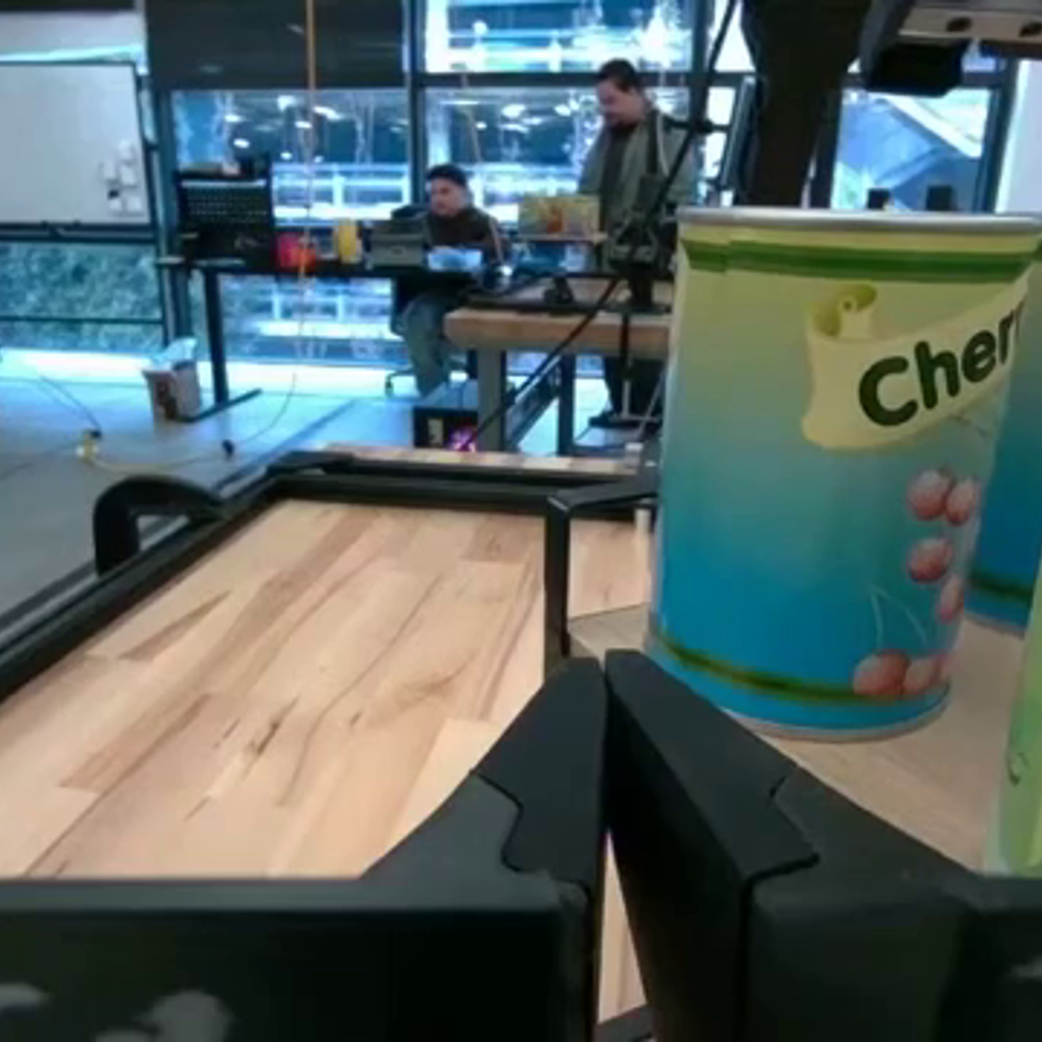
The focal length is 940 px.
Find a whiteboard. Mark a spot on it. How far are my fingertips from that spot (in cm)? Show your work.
Where the fingertips would meet: pixel (597, 695), depth ≈ 11.0 cm
Whiteboard: pixel (41, 120), depth ≈ 484.0 cm
Forward = object depth − fingertip depth = 484.0 − 11.0 = 473.0 cm
Right of the fingertips ≈ -244.5 cm
Down from the fingertips ≈ -215.7 cm
Straight-line distance = √(forward² + right² + down²) = √(473.0² + (-244.5)² + (-215.7)²) = 574.5 cm
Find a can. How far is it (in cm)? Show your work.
Pixel: (843, 308)
Edges: (816, 733), (860, 216)
Span in pixels = √((860 − 816)² + (733 − 216)²) = 519 px
Real span ≈ 9.6 cm
Depth = focal length × real span / span in pixels = 940 × 9.6 / 519 = 17.4 cm
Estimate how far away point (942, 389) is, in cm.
16.3
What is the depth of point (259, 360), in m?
5.083
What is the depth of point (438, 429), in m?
2.958
